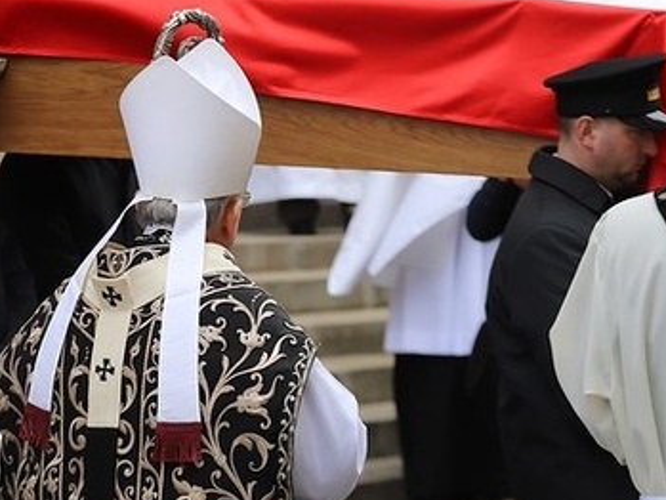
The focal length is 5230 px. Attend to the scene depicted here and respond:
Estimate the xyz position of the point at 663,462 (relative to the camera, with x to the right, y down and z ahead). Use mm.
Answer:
(597, 385, 9469)

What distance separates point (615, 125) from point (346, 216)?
11.3m

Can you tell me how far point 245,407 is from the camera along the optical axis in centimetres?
920

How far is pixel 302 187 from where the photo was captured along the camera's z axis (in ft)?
69.3

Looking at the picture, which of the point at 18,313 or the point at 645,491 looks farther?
the point at 18,313

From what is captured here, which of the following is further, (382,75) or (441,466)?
(441,466)

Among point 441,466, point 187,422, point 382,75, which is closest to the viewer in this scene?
point 187,422

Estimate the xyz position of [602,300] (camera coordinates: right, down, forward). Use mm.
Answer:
(494, 93, 9615)

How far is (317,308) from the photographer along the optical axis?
20.9 meters

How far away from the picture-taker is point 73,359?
31.1ft

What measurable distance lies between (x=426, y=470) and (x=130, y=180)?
15.4ft

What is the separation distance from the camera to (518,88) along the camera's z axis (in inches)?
469

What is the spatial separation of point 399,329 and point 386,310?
2.73 meters

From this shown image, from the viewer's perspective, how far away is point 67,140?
12.0 meters

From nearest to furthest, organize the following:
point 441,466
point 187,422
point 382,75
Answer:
point 187,422, point 382,75, point 441,466

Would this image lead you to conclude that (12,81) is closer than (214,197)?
No

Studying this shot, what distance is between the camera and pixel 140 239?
31.4 feet

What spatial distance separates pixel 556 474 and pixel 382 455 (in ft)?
26.1

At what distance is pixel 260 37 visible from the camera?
39.0 ft

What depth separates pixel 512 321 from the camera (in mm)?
11431

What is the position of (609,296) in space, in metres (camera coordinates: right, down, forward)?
(0.51, 0.09, 9.58)

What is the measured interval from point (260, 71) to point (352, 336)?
8680 mm

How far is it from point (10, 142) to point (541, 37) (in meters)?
1.28
